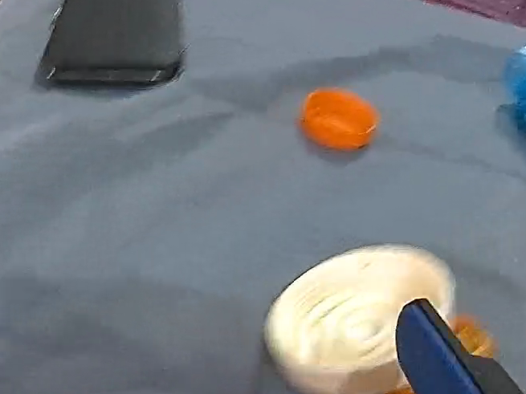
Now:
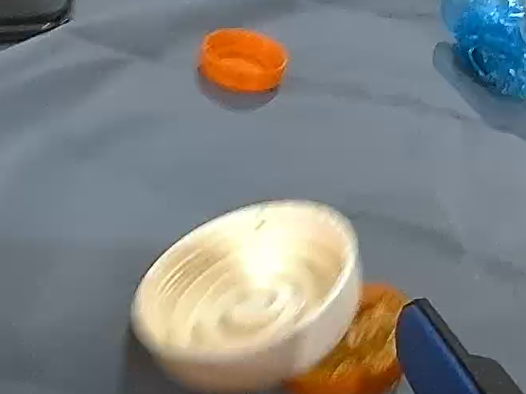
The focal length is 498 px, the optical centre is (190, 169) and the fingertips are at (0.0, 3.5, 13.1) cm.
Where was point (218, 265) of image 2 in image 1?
[333, 298]
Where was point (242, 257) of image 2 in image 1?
[353, 292]
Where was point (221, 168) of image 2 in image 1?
[325, 216]
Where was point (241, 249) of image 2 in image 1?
[352, 286]
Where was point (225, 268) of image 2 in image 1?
[339, 301]
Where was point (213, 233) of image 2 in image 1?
[327, 272]
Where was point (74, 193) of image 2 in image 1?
[202, 234]
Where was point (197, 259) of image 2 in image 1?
[316, 292]
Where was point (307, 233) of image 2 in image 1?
[406, 274]
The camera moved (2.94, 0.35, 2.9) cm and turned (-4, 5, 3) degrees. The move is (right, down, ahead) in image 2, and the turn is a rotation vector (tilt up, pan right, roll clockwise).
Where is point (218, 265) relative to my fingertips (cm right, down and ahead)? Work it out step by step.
In image 1: (333, 298)
Lens distortion: too large to triangulate
Depth by eye ≈ 13.9 cm
Right of the camera = (x - centre x) × depth / focal length = (218 - 190) × 13.9 / 498 = 0.8 cm
Down from the camera = (y - centre y) × depth / focal length = (265 - 169) × 13.9 / 498 = 2.7 cm
Offset = (right, down, depth) - fingertips = (0.8, 2.7, 13.9) - (0.0, 3.5, 13.1) = (0.8, -0.8, 0.8) cm
Between the fingers? maybe
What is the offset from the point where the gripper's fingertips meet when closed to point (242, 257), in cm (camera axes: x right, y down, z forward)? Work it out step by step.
In image 1: (353, 292)
Lens distortion: too large to triangulate
Depth by eye ≈ 13.9 cm
Right of the camera = (x - centre x) × depth / focal length = (242 - 190) × 13.9 / 498 = 1.5 cm
Down from the camera = (y - centre y) × depth / focal length = (257 - 169) × 13.9 / 498 = 2.5 cm
Offset = (right, down, depth) - fingertips = (1.5, 2.5, 13.9) - (0.0, 3.5, 13.1) = (1.5, -1.0, 0.8) cm
Between the fingers? maybe
